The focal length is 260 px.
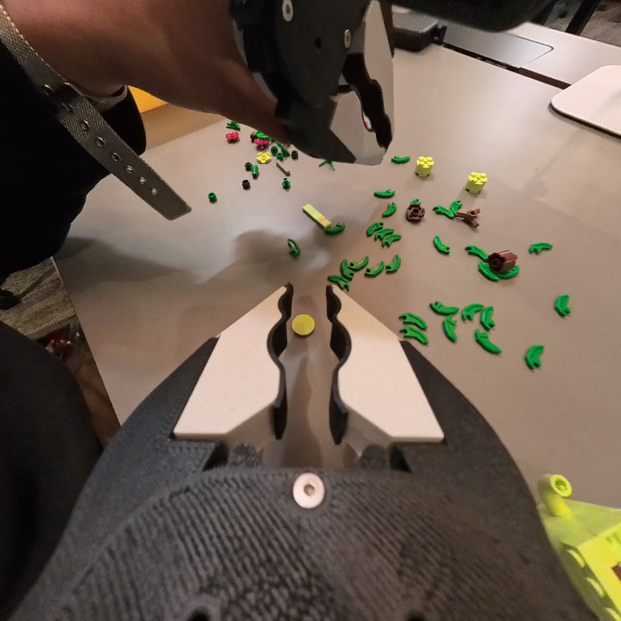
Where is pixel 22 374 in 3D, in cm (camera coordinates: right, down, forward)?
(-15.7, 3.5, 14.2)

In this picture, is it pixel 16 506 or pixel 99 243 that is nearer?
pixel 16 506

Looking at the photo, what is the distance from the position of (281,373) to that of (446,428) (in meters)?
0.047

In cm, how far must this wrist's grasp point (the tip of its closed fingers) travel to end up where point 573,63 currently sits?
53.3

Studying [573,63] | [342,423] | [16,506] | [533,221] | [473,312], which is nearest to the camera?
[342,423]

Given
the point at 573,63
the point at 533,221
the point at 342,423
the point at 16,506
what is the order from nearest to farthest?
the point at 342,423
the point at 16,506
the point at 533,221
the point at 573,63

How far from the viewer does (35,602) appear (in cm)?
4.0

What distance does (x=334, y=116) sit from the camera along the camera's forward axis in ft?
0.467

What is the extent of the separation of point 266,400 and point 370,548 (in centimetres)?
3.9

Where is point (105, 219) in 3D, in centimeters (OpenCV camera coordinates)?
(-19.0, -8.4, 24.1)

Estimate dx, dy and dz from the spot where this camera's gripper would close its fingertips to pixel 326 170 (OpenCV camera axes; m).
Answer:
(0.016, -0.129, 0.114)

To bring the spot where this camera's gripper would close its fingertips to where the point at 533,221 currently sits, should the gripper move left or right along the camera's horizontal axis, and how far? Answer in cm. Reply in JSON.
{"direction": "right", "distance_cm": 19.3}

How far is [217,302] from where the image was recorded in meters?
0.196

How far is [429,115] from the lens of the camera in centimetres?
31.0

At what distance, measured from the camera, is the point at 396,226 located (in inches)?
8.94

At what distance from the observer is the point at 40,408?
135 mm

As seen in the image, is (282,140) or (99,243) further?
(99,243)

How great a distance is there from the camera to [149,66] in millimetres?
125

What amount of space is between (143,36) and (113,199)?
18.0cm

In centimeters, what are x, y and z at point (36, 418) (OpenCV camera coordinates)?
(-13.8, 5.4, 13.1)

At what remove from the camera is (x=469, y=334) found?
0.177 m

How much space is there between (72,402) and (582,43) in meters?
0.746

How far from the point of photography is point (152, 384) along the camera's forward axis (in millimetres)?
167

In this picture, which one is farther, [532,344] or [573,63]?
[573,63]

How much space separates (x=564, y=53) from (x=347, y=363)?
602mm

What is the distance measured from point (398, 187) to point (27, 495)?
0.318 meters

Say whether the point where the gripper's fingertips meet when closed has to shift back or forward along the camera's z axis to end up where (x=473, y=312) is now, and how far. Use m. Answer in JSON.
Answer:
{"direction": "forward", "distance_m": 0.030}
